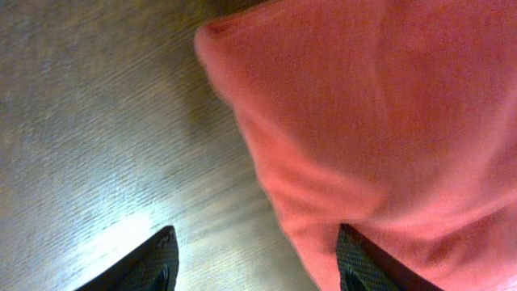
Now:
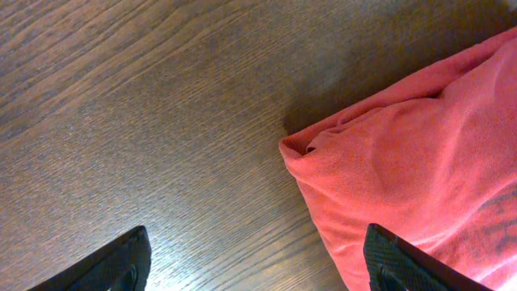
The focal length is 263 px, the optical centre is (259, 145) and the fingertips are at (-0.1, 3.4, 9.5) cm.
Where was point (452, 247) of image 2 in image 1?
[480, 232]
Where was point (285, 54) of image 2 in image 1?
out of view
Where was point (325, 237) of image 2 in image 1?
[277, 204]
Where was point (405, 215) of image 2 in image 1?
[427, 176]
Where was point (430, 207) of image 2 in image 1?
[473, 165]
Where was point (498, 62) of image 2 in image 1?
out of view
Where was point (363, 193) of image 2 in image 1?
[346, 129]
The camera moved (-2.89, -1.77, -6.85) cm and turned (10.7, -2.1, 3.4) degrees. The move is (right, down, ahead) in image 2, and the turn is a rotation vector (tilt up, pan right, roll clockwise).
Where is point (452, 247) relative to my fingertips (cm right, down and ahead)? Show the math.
Same point in image 1: (480, 232)
Lens distortion: small
With the camera's turn undone = (480, 232) rotated by (-10.7, 2.1, -3.4) degrees = (523, 279)
Disparity in x = 523 - 452 = 71 px
Pixels from centre = 523 - 259 = 264 px
Depth = (focal length × move right - pixels from centre × move ahead) / disparity = (263 × (-2.89) - 264 × (-6.85)) / 71 = (-760.07 - (-1808.4)) / 71 = 1048.33 / 71 = 14.8 cm
Right of the camera ≈ 11.0 cm
Down from the camera ≈ 5.8 cm
From the fingertips = (right, down, depth) - fingertips = (11.0, 5.8, 14.8) - (-0.1, 3.4, 9.5) = (11.1, 2.4, 5.3) cm
Between the fingers? no
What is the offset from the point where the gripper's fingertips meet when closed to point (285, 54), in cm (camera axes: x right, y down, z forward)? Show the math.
Same point in image 1: out of view, so can't triangulate
Estimated depth ≈ 15.2 cm
Right of the camera = (x - centre x) × depth / focal length = (285 - 259) × 15.2 / 263 = 1.5 cm
Down from the camera = (y - centre y) × depth / focal length = (54 - 145) × 15.2 / 263 = -5.3 cm
From the fingertips = (right, down, depth) - fingertips = (1.5, -5.3, 15.2) - (-0.1, 3.4, 9.5) = (1.6, -8.7, 5.7) cm
Between the fingers? no
